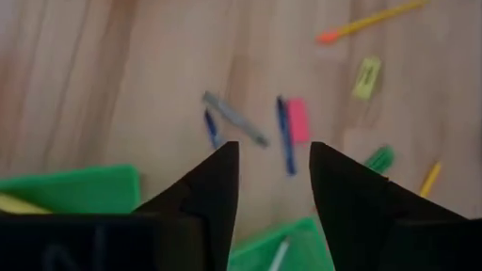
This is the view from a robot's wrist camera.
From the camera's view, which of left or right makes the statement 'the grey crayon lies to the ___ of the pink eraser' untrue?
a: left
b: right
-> b
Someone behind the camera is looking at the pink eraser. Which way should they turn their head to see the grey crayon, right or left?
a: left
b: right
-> a
